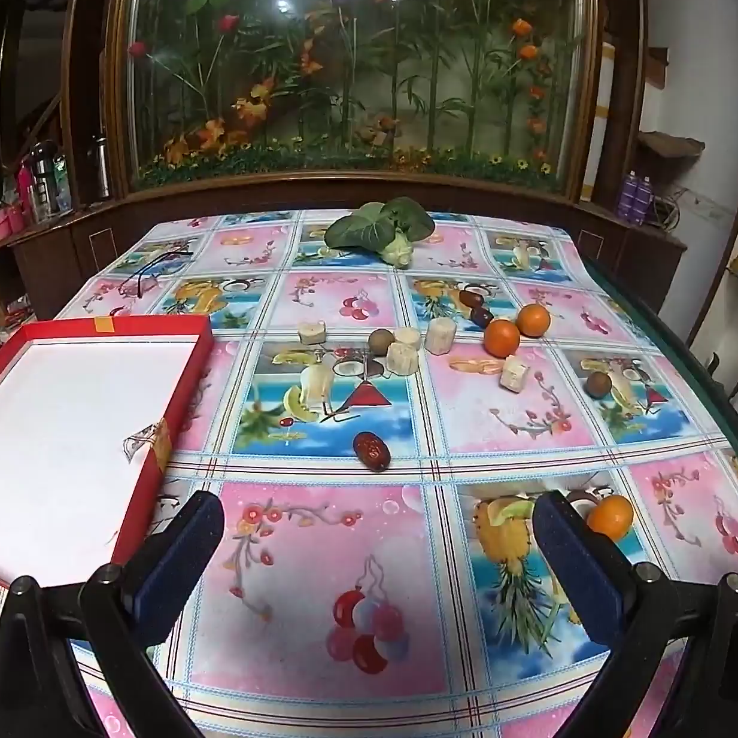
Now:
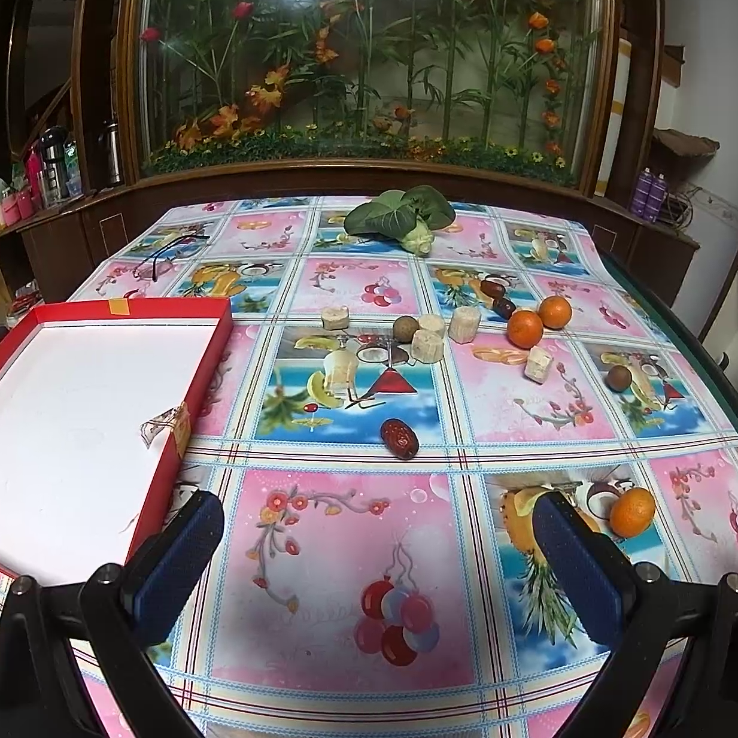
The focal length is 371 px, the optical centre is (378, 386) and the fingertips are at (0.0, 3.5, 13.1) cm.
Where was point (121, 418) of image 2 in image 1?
[103, 434]
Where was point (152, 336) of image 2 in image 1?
[135, 353]
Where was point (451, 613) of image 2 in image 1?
[421, 622]
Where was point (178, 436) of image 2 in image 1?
[158, 451]
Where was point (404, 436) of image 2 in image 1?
[375, 448]
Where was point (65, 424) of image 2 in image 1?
[52, 440]
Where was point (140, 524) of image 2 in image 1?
[122, 536]
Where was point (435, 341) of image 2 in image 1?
[409, 354]
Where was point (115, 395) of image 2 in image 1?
[99, 411]
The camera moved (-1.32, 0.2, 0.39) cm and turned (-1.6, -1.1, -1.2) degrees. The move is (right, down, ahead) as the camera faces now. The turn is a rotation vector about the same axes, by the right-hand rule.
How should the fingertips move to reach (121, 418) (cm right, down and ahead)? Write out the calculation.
Match in image 1: (103, 434)
Lens distortion: too large to triangulate
Depth ~ 21.6 cm
Right of the camera ~ -18.2 cm
Down from the camera ~ 2.2 cm
From the fingertips = (right, down, depth) - fingertips = (-18.2, 2.2, 21.6) - (0.0, 3.5, 13.1) = (-18.2, -1.3, 8.5) cm
Between the fingers? no
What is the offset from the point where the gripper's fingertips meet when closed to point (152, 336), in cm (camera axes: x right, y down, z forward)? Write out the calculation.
Match in image 1: (135, 353)
Lens distortion: too large to triangulate
Depth ~ 28.5 cm
Right of the camera ~ -20.2 cm
Down from the camera ~ -4.5 cm
From the fingertips = (right, down, depth) - fingertips = (-20.2, -4.5, 28.5) - (0.0, 3.5, 13.1) = (-20.2, -8.0, 15.4) cm
Between the fingers? no
